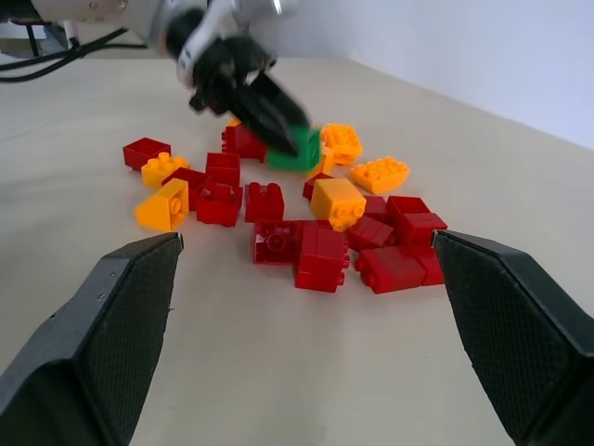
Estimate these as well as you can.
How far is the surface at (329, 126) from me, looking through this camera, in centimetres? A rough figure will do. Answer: 42 cm.
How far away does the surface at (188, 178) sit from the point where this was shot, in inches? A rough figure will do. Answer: 12 in.
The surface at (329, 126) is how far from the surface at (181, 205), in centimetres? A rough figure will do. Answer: 21 cm.
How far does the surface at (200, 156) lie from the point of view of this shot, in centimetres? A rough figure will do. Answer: 38 cm.
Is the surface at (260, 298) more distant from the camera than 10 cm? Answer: Yes.
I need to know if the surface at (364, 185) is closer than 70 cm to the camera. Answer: Yes.
